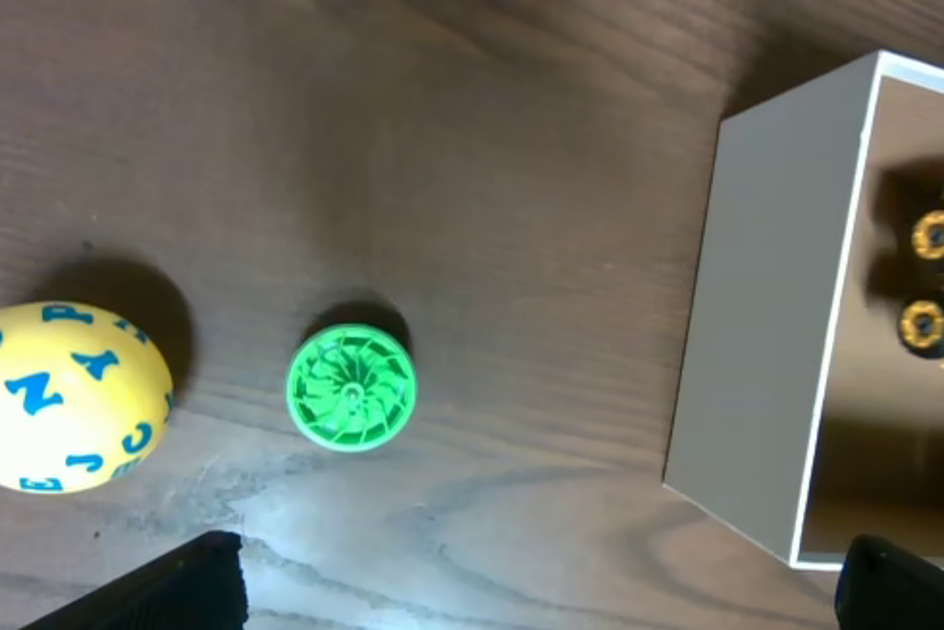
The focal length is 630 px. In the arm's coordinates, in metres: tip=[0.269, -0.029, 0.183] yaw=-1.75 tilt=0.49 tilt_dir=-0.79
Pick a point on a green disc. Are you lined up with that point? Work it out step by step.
Green disc: at (353, 392)
Where the gripper would land: (410, 404)
Gap right in the image ~ -0.022 m
Gap up in the image ~ 0.005 m
Image right, in the arm's axes = (cos(yaw), sin(yaw)) = (cos(-1.75), sin(-1.75)) = (-0.178, -0.984)
Image up, in the arm's axes = (-sin(yaw), cos(yaw)) = (0.984, -0.178)
Move = gap right * image right + gap up * image up = -0.022 * (-0.178, -0.984) + 0.005 * (0.984, -0.178) = (0.009, 0.021) m
Target = tip + move = (0.269, -0.029) + (0.009, 0.021) = (0.278, -0.008) m
Distance to move = sqrt(0.009**2 + 0.021**2) = 0.023 m
Lined up (within 0.02 m)? 0.023 >= 0.02, so no
